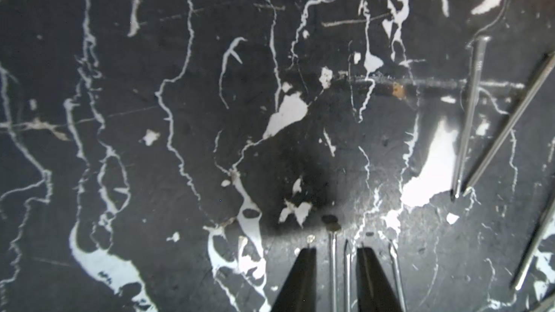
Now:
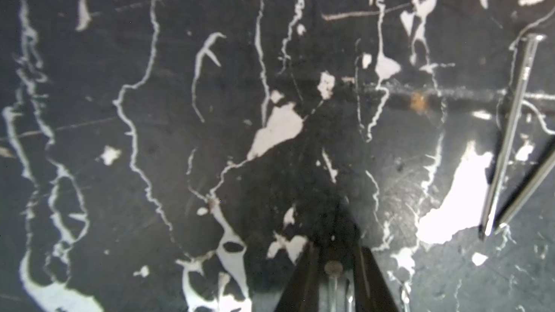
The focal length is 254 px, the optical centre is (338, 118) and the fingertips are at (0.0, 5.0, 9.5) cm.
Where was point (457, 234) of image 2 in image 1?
[433, 198]
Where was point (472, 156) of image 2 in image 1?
[442, 132]
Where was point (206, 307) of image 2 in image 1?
[227, 267]
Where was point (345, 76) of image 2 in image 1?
[340, 70]
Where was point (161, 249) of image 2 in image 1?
[190, 217]
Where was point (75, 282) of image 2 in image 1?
[116, 248]
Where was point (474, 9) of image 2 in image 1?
[438, 18]
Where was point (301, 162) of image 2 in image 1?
[306, 140]
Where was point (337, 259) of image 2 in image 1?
[337, 221]
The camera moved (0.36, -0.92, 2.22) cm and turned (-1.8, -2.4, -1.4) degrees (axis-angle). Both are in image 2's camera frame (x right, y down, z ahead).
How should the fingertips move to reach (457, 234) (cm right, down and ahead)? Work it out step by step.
Match in image 1: (433, 198)
Lens distortion: small
Without the rotation = (433, 198) rotated by (1.8, 2.4, 1.4) degrees = (442, 193)
Parallax in y = 193 − 234 = -41 px
Pixels from centre = 193 − 118 = 75 px
Depth = (focal length × move down − pixels from centre × move ahead) ÷ parallax = (254 × (-0.92) − 75 × 2.22) ÷ (-41) = (-233.68 − 166.5) ÷ (-41) = -400.18 ÷ (-41) = 9.8 cm
Right of the camera ≈ 4.6 cm
Down from the camera ≈ 4.2 cm
Offset = (right, down, depth) − fingertips = (4.6, 4.2, 9.8) − (0.0, 5.0, 9.5) = (4.6, -0.8, 0.3) cm
Is that point where the fingertips would close? maybe
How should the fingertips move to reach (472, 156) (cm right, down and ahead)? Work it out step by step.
Match in image 1: (442, 132)
Lens distortion: small
Without the rotation = (442, 132) rotated by (1.8, 2.4, 1.4) degrees = (454, 127)
Parallax in y = 127 − 156 = -29 px
Pixels from centre = 127 − 118 = 9 px
Depth = (focal length × move down − pixels from centre × move ahead) ÷ parallax = (254 × (-0.92) − 9 × 2.22) ÷ (-29) = (-233.68 − 19.98) ÷ (-29) = -253.66 ÷ (-29) = 8.7 cm
Right of the camera = (x − centre x) × depth ÷ focal length = (472 − 338) × 8.7 ÷ 254 = 4.6 cm
Down from the camera = (y − centre y) × depth ÷ focal length = (156 − 118) × 8.7 ÷ 254 = 1.3 cm
Offset = (right, down, depth) − fingertips = (4.6, 1.3, 8.7) − (0.0, 5.0, 9.5) = (4.6, -3.7, -0.8) cm
Is that point where the fingertips would close? no
